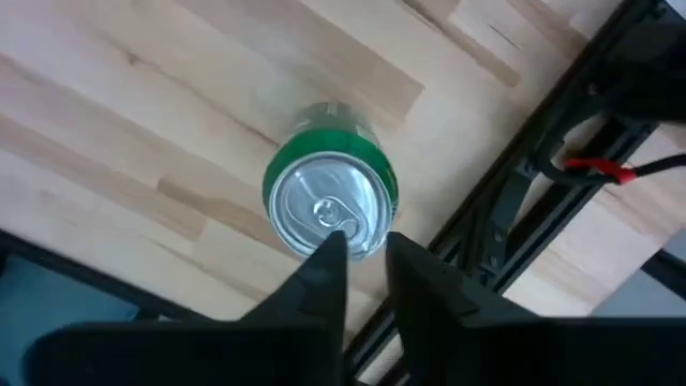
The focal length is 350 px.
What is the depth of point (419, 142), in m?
0.268
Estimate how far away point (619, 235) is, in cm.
30.2
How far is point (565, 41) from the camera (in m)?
0.242
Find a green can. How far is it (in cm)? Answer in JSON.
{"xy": [329, 209], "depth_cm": 15.1}
